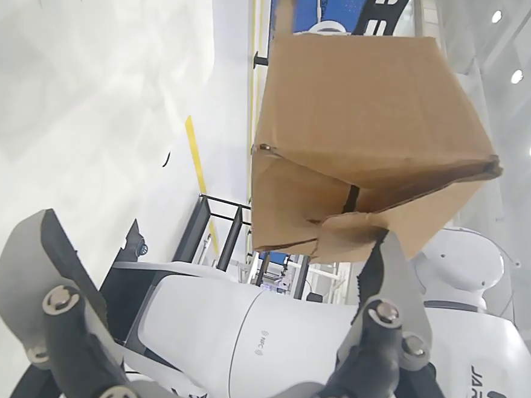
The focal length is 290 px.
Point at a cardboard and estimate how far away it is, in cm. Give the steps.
Location: (369, 135)
Edges: (259, 117), (497, 157)
Apparent size = √((497 − 259)² + (157 − 117)²) = 241 px
True size ≈ 8.4 cm
Depth = focal length × true size / apparent size = 290 × 8.4 / 241 = 10.1 cm
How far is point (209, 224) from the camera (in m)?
2.990
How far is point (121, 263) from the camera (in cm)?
86.6
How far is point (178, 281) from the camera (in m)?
0.578
